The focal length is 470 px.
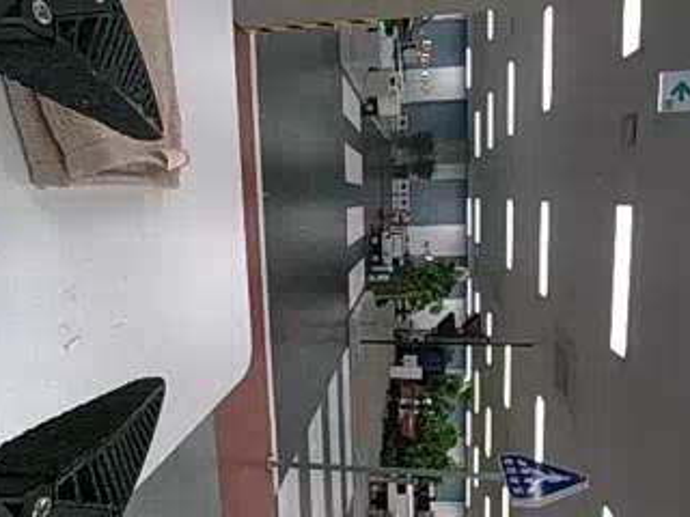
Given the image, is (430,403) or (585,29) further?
(430,403)

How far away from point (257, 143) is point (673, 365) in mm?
3168

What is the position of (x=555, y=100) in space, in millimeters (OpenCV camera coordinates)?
(2599, -1959, 5717)

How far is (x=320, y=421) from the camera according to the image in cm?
485.3

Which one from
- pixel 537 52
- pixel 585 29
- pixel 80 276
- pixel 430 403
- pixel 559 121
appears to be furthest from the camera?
pixel 430 403

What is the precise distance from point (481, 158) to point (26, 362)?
12.05m

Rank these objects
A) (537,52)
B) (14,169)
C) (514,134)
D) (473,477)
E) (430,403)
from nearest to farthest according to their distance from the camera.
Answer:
(14,169)
(473,477)
(537,52)
(514,134)
(430,403)

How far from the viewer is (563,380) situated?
17.899ft

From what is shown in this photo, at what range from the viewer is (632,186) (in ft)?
11.96

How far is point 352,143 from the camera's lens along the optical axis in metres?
7.44

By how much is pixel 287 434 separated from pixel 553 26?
565.5 cm

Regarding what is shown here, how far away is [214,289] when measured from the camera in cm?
52.8

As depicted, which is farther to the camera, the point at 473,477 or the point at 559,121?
the point at 559,121

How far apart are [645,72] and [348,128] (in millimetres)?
4220

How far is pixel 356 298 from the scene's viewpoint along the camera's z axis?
301.46 inches

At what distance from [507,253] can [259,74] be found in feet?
22.30

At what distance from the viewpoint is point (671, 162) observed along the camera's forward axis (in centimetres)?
306.7

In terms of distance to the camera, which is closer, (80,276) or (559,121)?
(80,276)

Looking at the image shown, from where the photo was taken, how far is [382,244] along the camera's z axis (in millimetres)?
9615

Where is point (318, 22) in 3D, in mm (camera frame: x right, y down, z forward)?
(-156, -1373, 2705)

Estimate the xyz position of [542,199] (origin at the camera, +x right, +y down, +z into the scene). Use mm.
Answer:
(2739, -823, 6444)

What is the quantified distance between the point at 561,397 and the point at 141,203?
616.0cm

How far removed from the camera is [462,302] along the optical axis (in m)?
13.65
